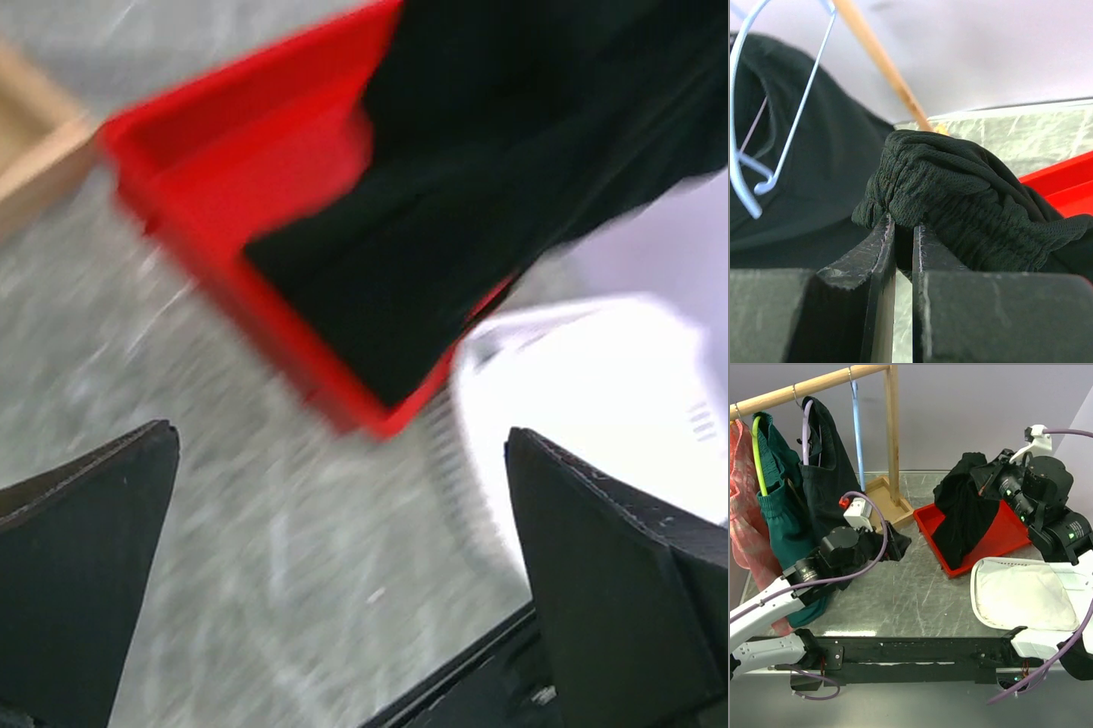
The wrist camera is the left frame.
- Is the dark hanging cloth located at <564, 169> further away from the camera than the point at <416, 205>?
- Nope.
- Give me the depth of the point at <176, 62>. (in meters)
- Looks like 0.537 m.
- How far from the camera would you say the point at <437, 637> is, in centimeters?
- Approximately 47.0 cm.
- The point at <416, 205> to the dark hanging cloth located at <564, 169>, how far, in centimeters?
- Looks like 8.1 cm.
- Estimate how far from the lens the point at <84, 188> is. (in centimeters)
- Roughly 45.1 cm.
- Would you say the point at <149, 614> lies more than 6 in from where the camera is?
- Yep.
